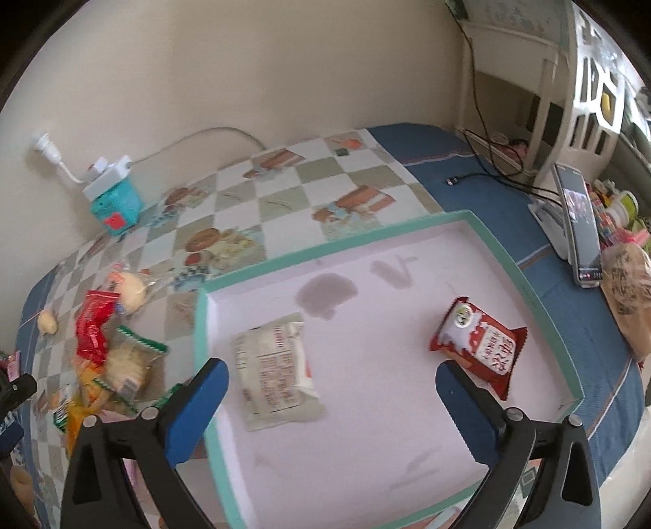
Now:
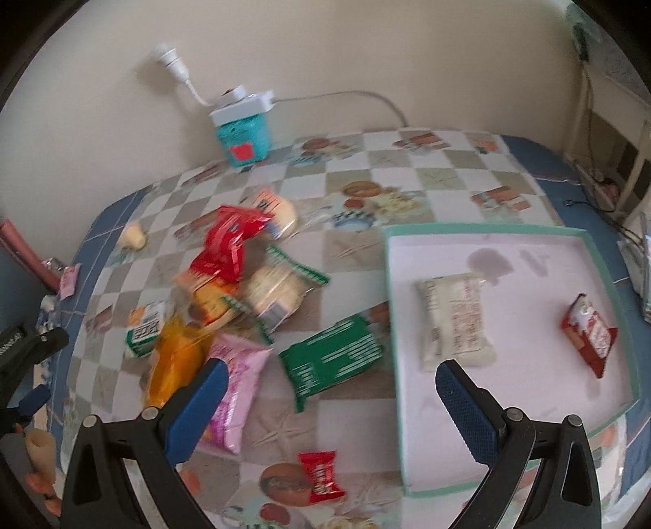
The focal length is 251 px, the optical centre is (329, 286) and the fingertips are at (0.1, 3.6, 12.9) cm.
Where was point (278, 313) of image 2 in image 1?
[130, 388]
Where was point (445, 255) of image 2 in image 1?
[272, 296]
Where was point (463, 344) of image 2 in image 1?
[278, 401]
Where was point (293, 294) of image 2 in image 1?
[138, 368]
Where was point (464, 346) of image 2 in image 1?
[280, 403]
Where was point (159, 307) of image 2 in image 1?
[67, 390]
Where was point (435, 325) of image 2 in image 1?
[244, 386]
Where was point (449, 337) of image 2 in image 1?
[260, 396]
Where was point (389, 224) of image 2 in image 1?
[218, 275]
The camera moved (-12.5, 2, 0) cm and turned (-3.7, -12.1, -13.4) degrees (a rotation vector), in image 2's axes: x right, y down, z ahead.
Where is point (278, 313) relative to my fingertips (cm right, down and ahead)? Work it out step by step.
Same point in image 1: (130, 388)
Lens distortion: too large to triangulate
Estimated depth ≈ 21.3 cm
Right of the camera ≈ -4.5 cm
Down from the camera ≈ 2.3 cm
From the fingertips = (right, down, depth) − fingertips = (-4.5, 2.3, 21.3) − (0.1, 3.6, 12.9) = (-4.6, -1.3, 8.4) cm
Would the fingertips close on that exact spot? no
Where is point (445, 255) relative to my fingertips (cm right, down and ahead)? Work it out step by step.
Same point in image 1: (272, 296)
Lens distortion: too large to triangulate
Estimated depth ≈ 23.8 cm
Right of the camera ≈ 11.9 cm
Down from the camera ≈ -3.3 cm
From the fingertips = (right, down, depth) − fingertips = (11.9, -3.3, 23.8) − (0.1, 3.6, 12.9) = (11.8, -6.9, 10.9) cm
Would the fingertips close on that exact spot? no
